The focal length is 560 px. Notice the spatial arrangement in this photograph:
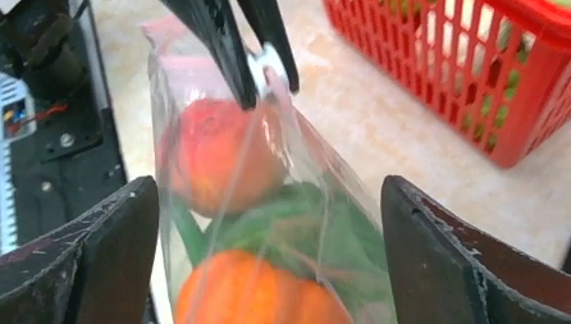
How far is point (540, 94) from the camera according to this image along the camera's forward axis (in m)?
0.373

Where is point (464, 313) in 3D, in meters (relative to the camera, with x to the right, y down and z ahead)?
(0.028, 0.023, 0.088)

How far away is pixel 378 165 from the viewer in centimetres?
53.4

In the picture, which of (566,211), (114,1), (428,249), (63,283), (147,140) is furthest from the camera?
(114,1)

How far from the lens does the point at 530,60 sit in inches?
13.78

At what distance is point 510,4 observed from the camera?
0.309 m

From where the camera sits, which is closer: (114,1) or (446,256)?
(446,256)

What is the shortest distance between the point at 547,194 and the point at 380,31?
0.682 ft

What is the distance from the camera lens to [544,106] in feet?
1.279

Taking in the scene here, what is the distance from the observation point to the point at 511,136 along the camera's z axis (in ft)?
1.467

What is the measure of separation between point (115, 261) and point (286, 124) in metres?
0.071

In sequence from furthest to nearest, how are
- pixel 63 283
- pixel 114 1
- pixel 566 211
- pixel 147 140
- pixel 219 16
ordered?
pixel 114 1 > pixel 147 140 > pixel 566 211 > pixel 219 16 > pixel 63 283

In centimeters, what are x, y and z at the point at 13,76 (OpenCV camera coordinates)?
(-27.2, -8.6, 54.5)

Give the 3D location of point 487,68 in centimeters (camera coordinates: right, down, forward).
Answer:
(14.6, -6.8, 39.7)

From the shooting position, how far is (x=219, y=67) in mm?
171

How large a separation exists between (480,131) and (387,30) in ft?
0.402

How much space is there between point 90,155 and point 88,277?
1.711 feet

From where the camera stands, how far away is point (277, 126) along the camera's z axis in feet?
0.543

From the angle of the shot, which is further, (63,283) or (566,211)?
(566,211)

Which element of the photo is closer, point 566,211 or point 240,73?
point 240,73

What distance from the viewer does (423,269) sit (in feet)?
0.368

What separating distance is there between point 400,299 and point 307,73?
1.602ft

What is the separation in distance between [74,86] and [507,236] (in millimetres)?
471
